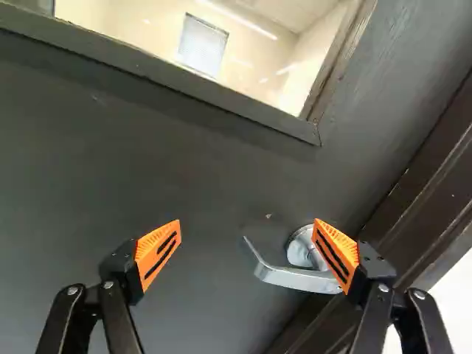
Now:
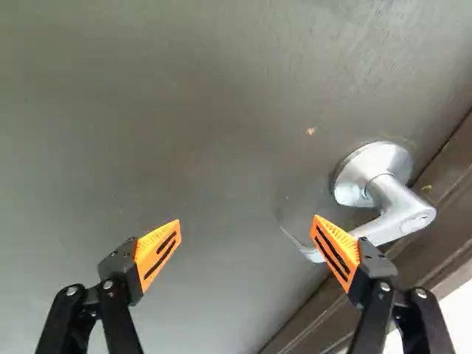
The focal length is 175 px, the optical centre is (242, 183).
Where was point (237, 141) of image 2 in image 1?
[216, 224]
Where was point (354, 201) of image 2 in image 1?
[299, 262]
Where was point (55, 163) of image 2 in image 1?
[76, 232]
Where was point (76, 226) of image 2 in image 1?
[80, 278]
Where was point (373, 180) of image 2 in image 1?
[313, 250]
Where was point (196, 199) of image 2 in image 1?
[182, 260]
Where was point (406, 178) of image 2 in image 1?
hidden
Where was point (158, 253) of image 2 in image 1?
on the gripper
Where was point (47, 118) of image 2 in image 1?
[78, 204]
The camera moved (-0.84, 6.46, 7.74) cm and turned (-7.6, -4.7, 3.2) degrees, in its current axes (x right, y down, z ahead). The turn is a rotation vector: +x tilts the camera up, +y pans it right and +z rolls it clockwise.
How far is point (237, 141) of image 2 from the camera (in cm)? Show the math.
Same point in image 1: (216, 224)
Lens distortion: small
Corrected for the turn = (216, 224) rotated by (7.6, 4.7, -3.2) degrees = (233, 201)
Parallax in y = 201 - 141 = 60 px
Pixels from centre = 201 - 183 = 18 px
Depth = (focal length * move down - pixels from centre * move ahead) / parallax = (175 * 6.46 - 18 * 7.74) / 60 = (1130.5 - 139.32) / 60 = 991.18 / 60 = 16.5 cm
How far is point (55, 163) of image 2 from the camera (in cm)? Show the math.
Same point in image 1: (76, 232)
Lens distortion: too large to triangulate
Depth: about 16.9 cm
